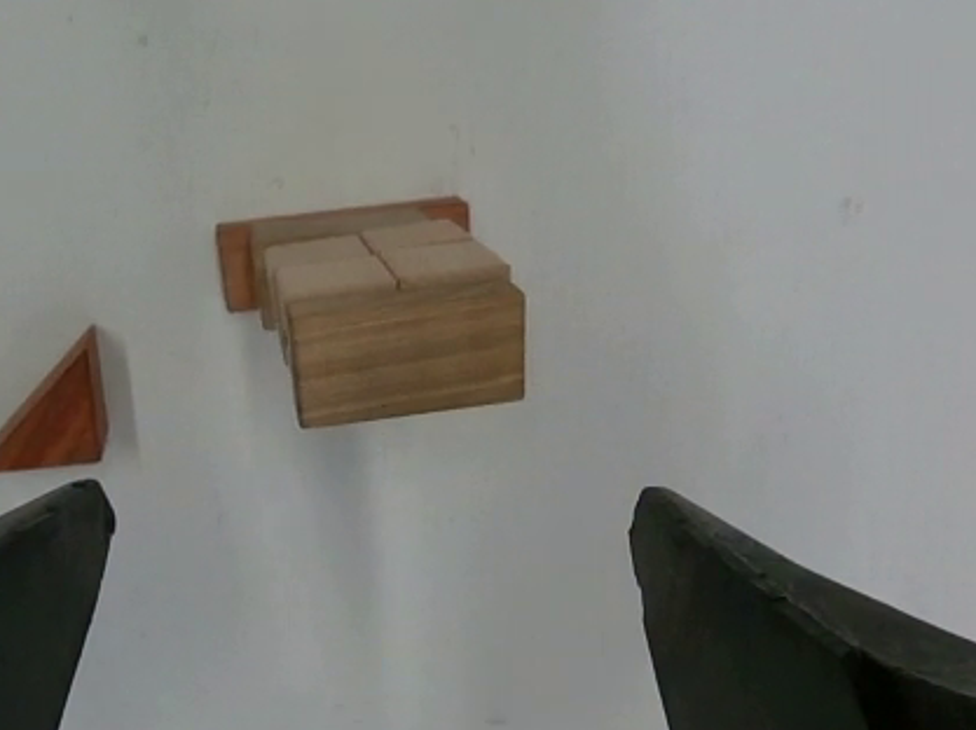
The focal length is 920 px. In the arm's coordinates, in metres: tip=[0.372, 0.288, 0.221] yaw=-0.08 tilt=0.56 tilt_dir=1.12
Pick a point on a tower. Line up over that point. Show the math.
Tower: at (382, 314)
Where the gripper would land: (307, 350)
Gap right in the picture ≈ 0.019 m
Gap up in the picture ≈ 0.008 m
Picture right, in the arm's axes = (cos(yaw), sin(yaw)) = (cos(-0.08), sin(-0.08)) = (0.997, -0.080)
Picture up, in the arm's axes = (-sin(yaw), cos(yaw)) = (0.080, 0.997)
Move = gap right × picture right + gap up × picture up = 0.019 × (0.997, -0.080) + 0.008 × (0.080, 0.997) = (0.020, 0.006) m
New position = tip + move = (0.372, 0.288) + (0.020, 0.006) = (0.392, 0.294) m
Distance to move = √(0.020² + 0.006²) = 0.021 m
Already lined up (within 0.02 m)? 0.021 ≥ 0.02, so no
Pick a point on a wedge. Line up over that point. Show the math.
Wedge: at (55, 408)
Where the gripper would land: (307, 350)
Gap right in the picture ≈ -0.076 m
Gap up in the picture ≈ -0.044 m
Picture right, in the arm's axes = (cos(yaw), sin(yaw)) = (cos(-0.08), sin(-0.08)) = (0.997, -0.080)
Picture up, in the arm's axes = (-sin(yaw), cos(yaw)) = (0.080, 0.997)
Move = gap right × picture right + gap up × picture up = -0.076 × (0.997, -0.080) + (-0.044) × (0.080, 0.997) = (-0.079, -0.038) m
New position = tip + move = (0.372, 0.288) + (-0.079, -0.038) = (0.293, 0.250) m
Distance to move = √((-0.079)² + (-0.038)²) = 0.088 m
Already lined up (within 0.02 m)? 0.088 ≥ 0.02, so no
